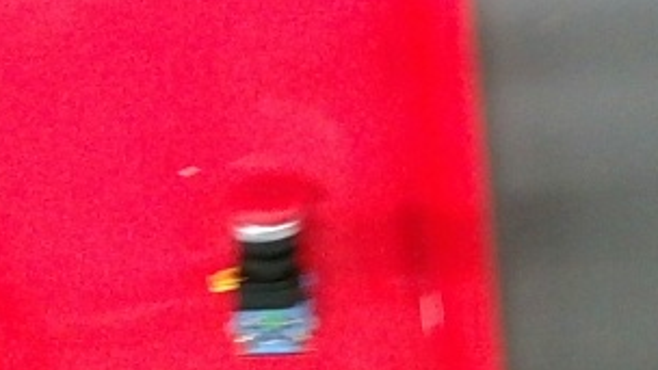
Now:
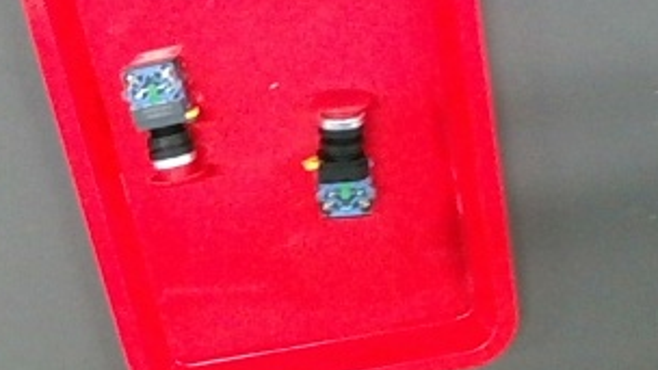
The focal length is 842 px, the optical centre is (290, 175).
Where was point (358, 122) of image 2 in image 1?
[293, 228]
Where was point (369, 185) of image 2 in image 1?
[304, 311]
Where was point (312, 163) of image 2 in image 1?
[227, 282]
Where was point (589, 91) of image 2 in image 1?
[623, 190]
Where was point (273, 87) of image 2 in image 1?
[179, 172]
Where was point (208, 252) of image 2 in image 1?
out of view
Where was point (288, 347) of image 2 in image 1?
out of view
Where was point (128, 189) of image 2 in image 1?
out of view
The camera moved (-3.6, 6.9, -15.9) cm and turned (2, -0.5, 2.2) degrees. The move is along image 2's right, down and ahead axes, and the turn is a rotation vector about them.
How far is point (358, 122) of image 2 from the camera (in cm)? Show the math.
Same point in image 1: (293, 228)
Lens distortion: small
Corrected for the turn = (293, 228) rotated by (-2, 0.5, -2.2) degrees = (303, 257)
Parallax in y = 257 - 122 = 135 px
Pixels from centre = 257 - 175 = 82 px
Depth = (focal length * move down - pixels from centre * move ahead) / parallax = (842 * 6.9 - 82 * (-15.9)) / 135 = (5809.8 - (-1303.8)) / 135 = 7113.6 / 135 = 52.7 cm
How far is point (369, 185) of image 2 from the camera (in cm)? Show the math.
Same point in image 1: (304, 311)
Lens distortion: small
Corrected for the turn = (304, 311) rotated by (-2, 0.5, -2.2) degrees = (317, 341)
Parallax in y = 341 - 185 = 156 px
Pixels from centre = 341 - 175 = 166 px
Depth = (focal length * move down - pixels from centre * move ahead) / parallax = (842 * 6.9 - 166 * (-15.9)) / 156 = (5809.8 - (-2639.4)) / 156 = 8449.2 / 156 = 54.2 cm
